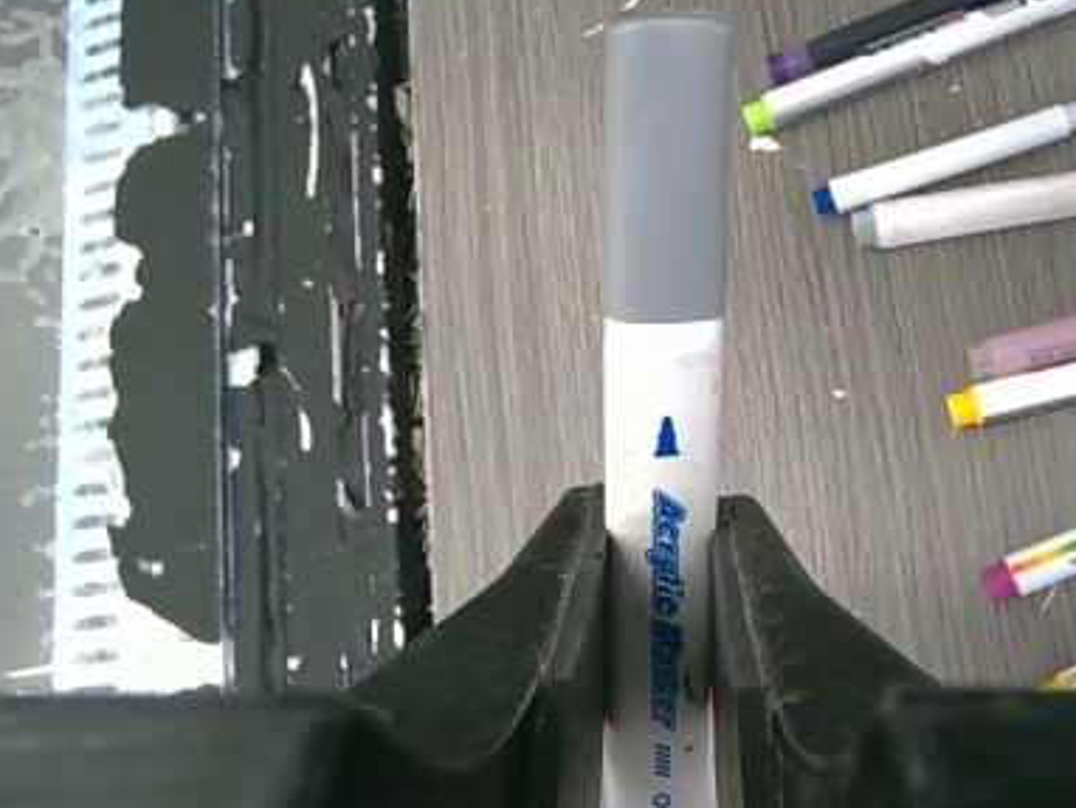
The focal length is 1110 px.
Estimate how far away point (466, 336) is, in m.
0.346
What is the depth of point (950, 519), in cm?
29.6
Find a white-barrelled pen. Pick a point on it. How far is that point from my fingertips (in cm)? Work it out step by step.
Where the fingertips would meet: pixel (661, 517), depth: about 14.9 cm
White-barrelled pen: pixel (671, 83), depth: about 10.4 cm
Forward = object depth - fingertip depth = 10.4 - 14.9 = -4.5 cm
Right of the fingertips: about 0.2 cm
Down from the fingertips: about -4.6 cm
Total distance = sqrt(forward^2 + right^2 + down^2) = sqrt((-4.5)^2 + 0.2^2 + (-4.6)^2) = 6.4 cm
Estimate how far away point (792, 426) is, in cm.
31.3
